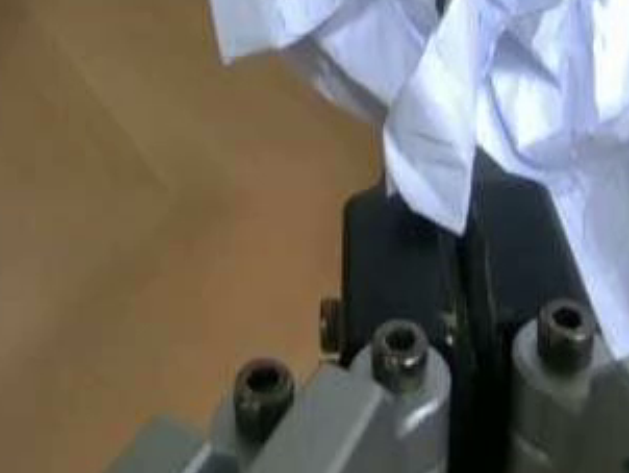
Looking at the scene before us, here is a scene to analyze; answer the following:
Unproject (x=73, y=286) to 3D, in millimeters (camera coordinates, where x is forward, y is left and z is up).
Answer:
(445, 152, -23)

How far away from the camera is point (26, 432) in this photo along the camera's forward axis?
407 mm

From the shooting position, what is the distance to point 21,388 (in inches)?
16.56

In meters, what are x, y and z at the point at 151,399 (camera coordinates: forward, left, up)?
(0.398, 0.092, -0.068)

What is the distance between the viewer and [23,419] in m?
0.411

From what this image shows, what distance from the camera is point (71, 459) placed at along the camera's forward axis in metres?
0.394

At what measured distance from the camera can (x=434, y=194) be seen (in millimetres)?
114

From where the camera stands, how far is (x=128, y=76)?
518 millimetres

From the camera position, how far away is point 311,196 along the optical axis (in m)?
0.434

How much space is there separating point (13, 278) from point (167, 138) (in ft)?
0.393

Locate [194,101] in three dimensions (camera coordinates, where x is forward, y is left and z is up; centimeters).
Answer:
(49.1, 8.5, 7.4)

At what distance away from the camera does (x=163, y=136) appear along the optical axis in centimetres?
48.3

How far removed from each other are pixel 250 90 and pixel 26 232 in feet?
0.551

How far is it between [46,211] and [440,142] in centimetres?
41.7

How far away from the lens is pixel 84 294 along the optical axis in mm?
440
